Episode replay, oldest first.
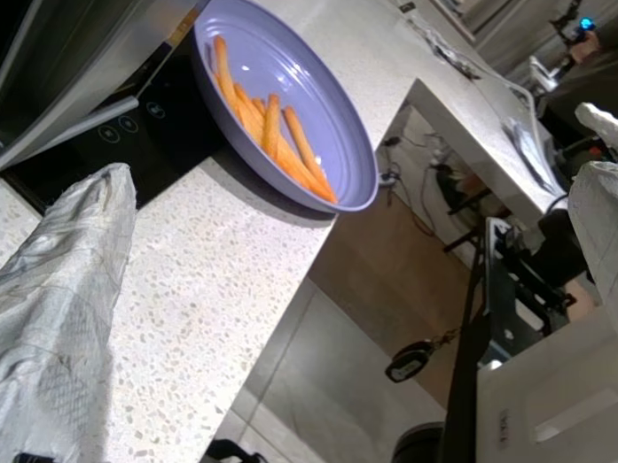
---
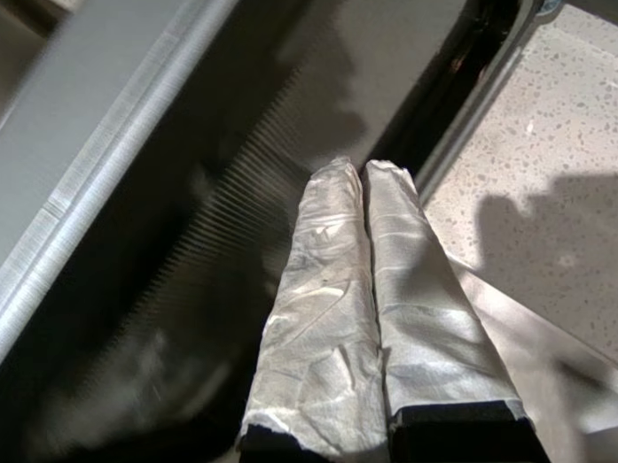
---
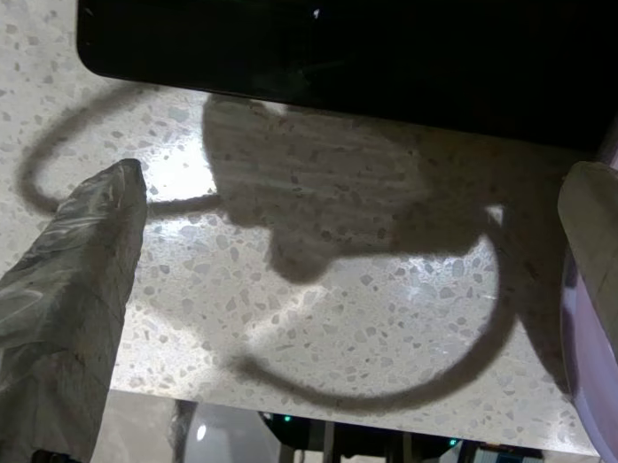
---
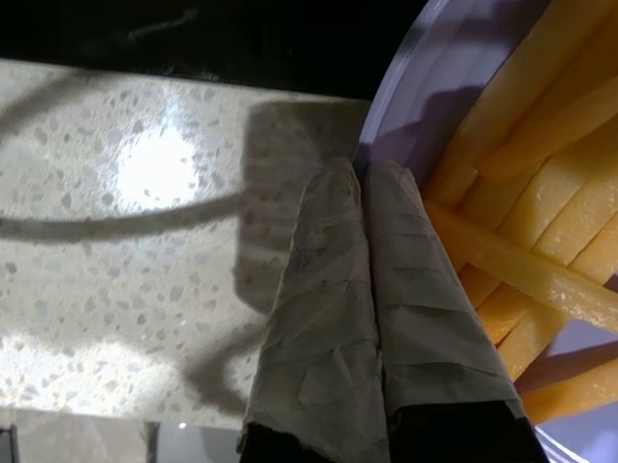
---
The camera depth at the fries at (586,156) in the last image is 0.132 m.
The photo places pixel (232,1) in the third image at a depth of 0.147 m.
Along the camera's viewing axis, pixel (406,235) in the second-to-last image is 0.170 m out.
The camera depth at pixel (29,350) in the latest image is 0.163 m.
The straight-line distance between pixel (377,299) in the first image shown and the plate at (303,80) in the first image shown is 1.463 m.
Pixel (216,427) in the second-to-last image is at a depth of 0.890 m.
